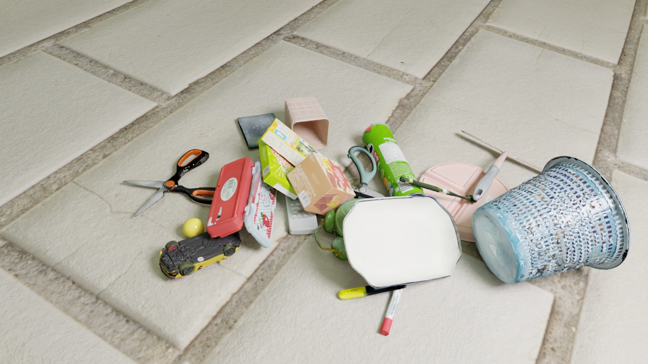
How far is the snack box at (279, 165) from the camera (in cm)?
98.8
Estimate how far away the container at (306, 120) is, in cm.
111.7
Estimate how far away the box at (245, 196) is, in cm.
92.9
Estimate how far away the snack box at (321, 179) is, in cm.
94.0
